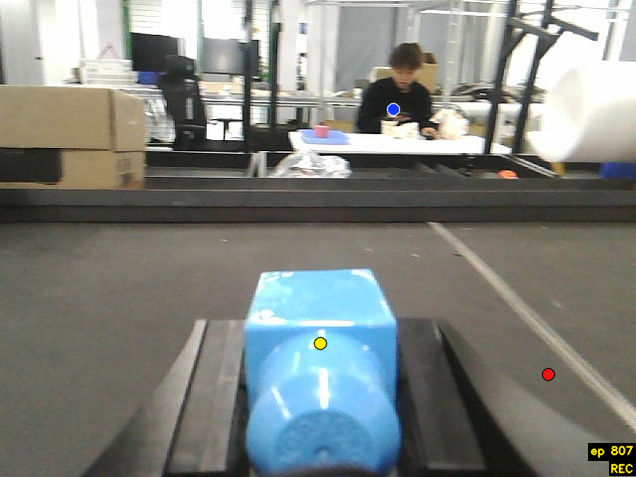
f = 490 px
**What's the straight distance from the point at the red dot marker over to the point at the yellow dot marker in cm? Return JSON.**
{"value_cm": 63.1}

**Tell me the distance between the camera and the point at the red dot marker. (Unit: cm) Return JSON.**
{"value_cm": 62.4}

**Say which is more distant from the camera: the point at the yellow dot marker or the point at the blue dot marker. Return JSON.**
{"value": "point at the blue dot marker"}

